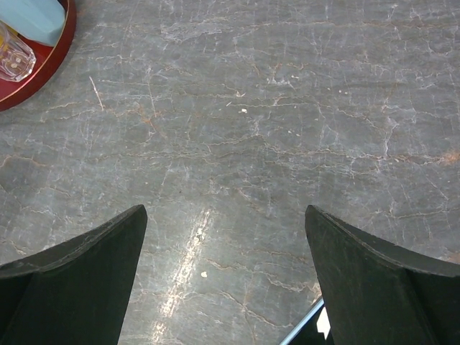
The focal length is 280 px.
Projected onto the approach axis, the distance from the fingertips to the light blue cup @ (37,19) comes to 0.350 m.
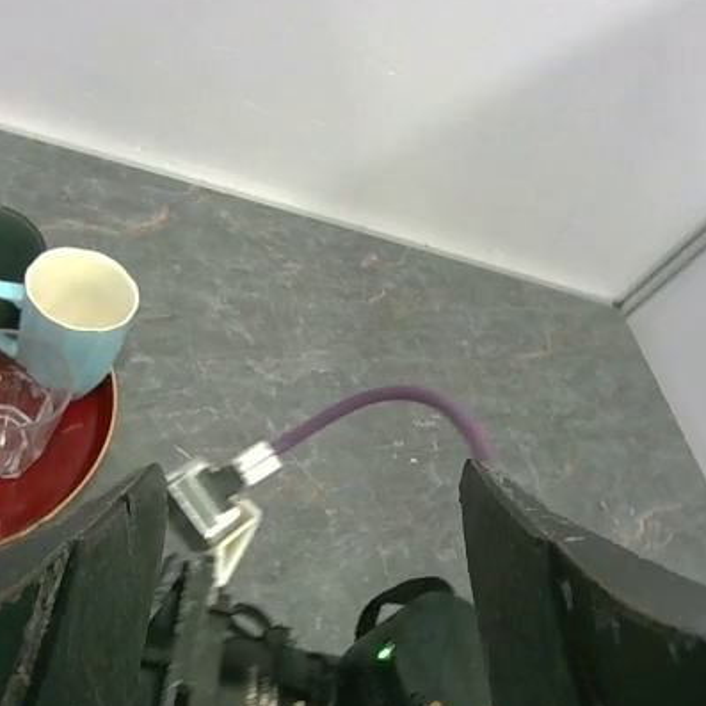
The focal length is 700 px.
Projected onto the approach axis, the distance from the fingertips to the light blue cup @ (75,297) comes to 0.300 m.
